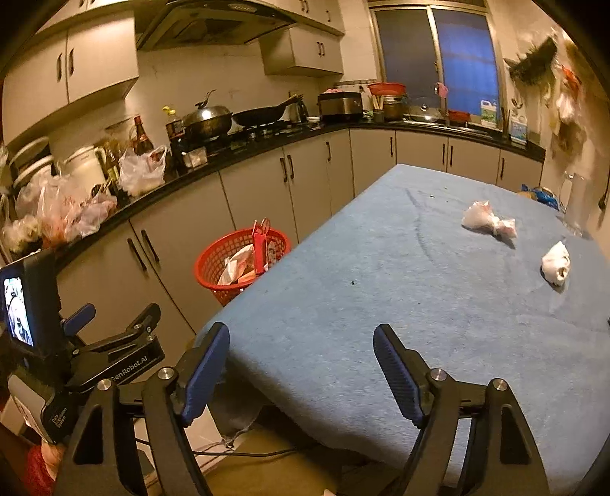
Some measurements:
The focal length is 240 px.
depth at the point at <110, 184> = 67 centimetres
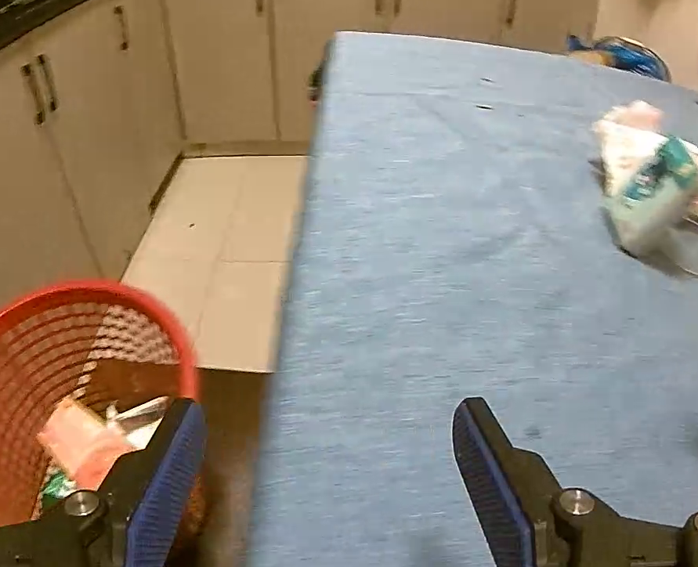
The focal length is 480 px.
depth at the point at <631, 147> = 32 centimetres
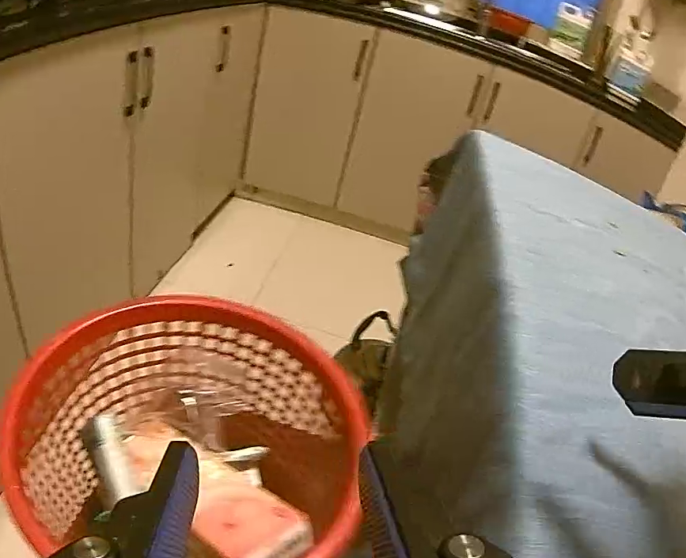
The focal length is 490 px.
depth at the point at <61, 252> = 75 centimetres
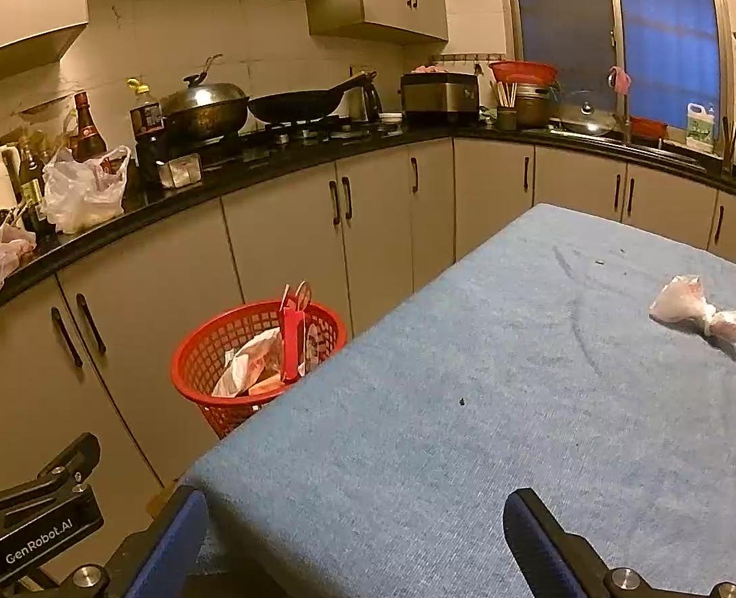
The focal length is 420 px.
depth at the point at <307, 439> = 24 centimetres
